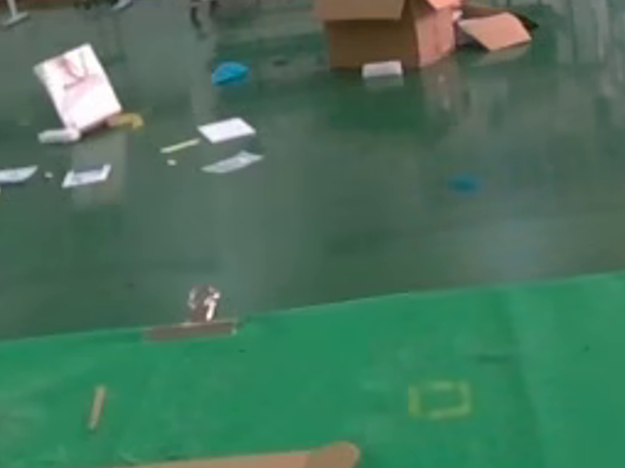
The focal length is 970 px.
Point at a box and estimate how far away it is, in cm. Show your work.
Pixel: (385, 20)
Opposite edges: (326, 32), (453, 15)
Size in the image = √((453 - 326)² + (32 - 15)²) = 128 px
Actual size ≈ 57.1 cm
Depth = focal length · actual size / size in the image = 970 · 57.1 / 128 = 432.7 cm
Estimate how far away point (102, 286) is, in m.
2.617
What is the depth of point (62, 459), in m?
0.606
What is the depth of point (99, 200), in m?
3.223
